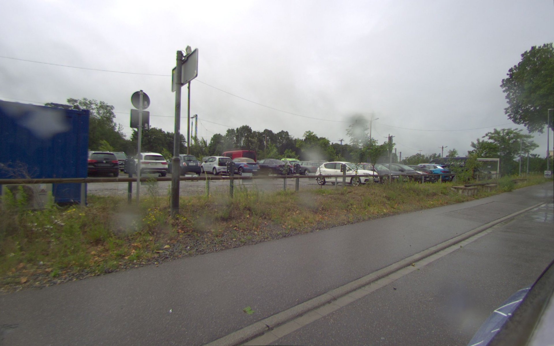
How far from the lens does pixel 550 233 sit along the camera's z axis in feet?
22.0

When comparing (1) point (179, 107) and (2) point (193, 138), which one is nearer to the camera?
(1) point (179, 107)

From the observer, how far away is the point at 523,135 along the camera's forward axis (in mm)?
34925

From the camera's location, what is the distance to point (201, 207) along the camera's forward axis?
6.16 meters

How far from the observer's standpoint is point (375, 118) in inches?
1738

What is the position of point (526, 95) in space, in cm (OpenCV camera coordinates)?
(4487, -1268, 5074)

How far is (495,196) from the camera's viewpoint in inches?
579

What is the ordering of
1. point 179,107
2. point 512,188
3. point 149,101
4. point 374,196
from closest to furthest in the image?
point 179,107 < point 149,101 < point 374,196 < point 512,188

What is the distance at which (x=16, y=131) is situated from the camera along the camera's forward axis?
20.4 ft

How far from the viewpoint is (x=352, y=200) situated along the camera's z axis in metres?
9.01

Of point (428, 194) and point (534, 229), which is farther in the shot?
point (428, 194)

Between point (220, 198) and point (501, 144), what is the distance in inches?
1654

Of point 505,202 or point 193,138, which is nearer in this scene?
point 505,202

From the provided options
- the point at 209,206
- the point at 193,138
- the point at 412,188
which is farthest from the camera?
the point at 193,138

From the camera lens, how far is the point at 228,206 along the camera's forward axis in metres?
6.42

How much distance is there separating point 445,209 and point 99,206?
9.97 m

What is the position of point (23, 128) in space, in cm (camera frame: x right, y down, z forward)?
(-549, -87, 629)

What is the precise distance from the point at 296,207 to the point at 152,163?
13739 millimetres

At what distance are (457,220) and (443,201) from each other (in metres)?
3.67

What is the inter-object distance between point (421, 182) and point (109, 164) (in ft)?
58.2

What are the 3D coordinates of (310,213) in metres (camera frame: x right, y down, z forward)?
(0.95, 1.06, 7.28)

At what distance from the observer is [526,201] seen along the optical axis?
13514 mm

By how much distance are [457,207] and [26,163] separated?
12.9m
